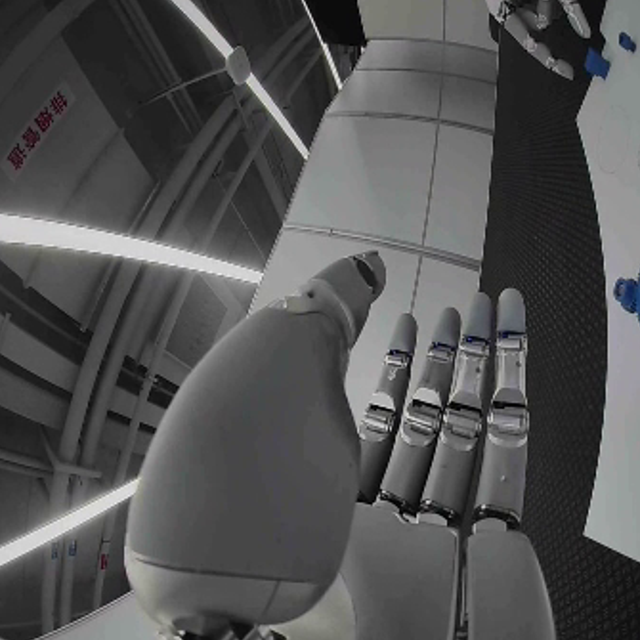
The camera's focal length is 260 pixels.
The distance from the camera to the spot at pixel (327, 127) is 1.83 m.
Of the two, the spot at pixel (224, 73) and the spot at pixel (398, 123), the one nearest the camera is the spot at pixel (398, 123).
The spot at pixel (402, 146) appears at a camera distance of 1.56 m.
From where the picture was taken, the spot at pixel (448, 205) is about 1.33 m away.
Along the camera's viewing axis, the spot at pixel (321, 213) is 1.55 m out.
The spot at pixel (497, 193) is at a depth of 0.49 m.
